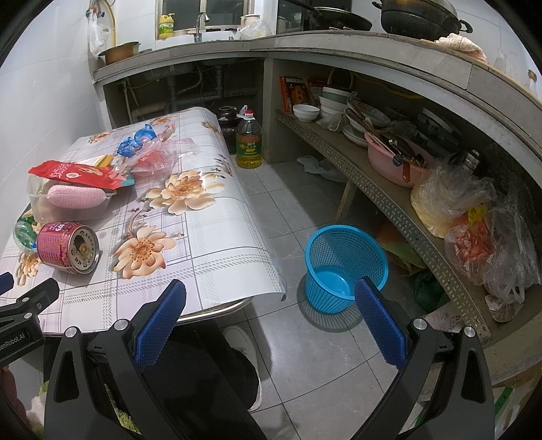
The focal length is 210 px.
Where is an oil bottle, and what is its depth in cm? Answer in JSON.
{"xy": [249, 130], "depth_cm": 106.2}
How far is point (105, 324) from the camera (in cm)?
14.9
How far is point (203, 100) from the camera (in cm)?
125.6
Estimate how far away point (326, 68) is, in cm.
88.9
